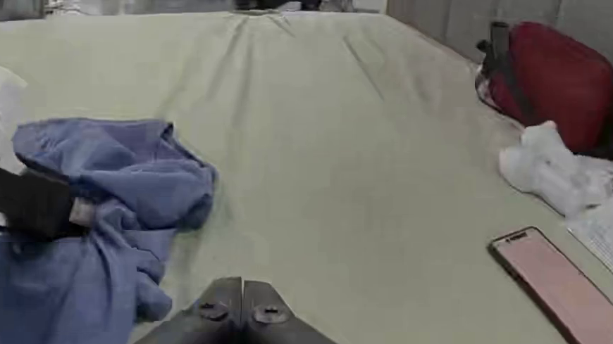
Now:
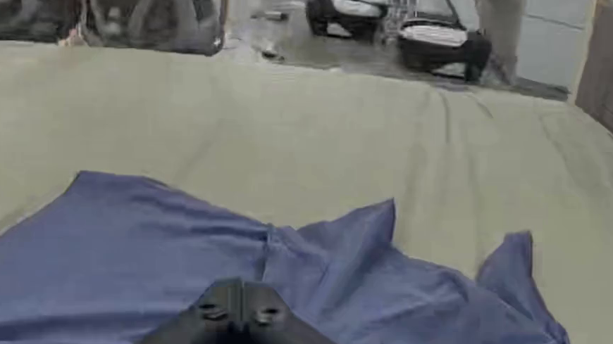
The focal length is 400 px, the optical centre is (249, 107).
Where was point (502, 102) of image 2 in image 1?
[302, 19]
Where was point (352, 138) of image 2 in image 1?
[131, 65]
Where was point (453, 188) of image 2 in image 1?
[221, 91]
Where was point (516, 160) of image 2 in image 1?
[301, 63]
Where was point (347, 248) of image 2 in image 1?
[86, 148]
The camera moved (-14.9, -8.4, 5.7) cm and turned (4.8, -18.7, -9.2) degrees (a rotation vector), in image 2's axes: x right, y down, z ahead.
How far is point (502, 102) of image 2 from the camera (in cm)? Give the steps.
Match in image 1: (302, 19)
Lens distortion: too large to triangulate
Depth: about 92.4 cm
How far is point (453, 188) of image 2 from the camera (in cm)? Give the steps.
Match in image 1: (221, 91)
Lens distortion: too large to triangulate
Depth: about 54.7 cm
